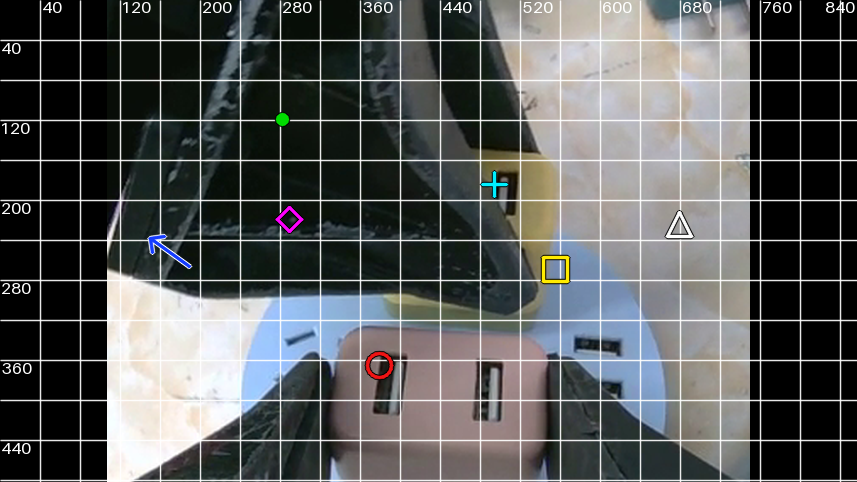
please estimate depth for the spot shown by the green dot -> 11.8 centimetres
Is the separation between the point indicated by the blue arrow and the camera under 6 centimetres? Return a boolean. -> false
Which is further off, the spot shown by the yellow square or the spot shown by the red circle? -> the spot shown by the yellow square
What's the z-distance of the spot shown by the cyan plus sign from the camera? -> 16.2 centimetres
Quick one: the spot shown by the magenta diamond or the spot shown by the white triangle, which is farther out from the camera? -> the spot shown by the white triangle
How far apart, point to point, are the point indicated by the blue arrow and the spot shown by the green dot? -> 2.9 centimetres
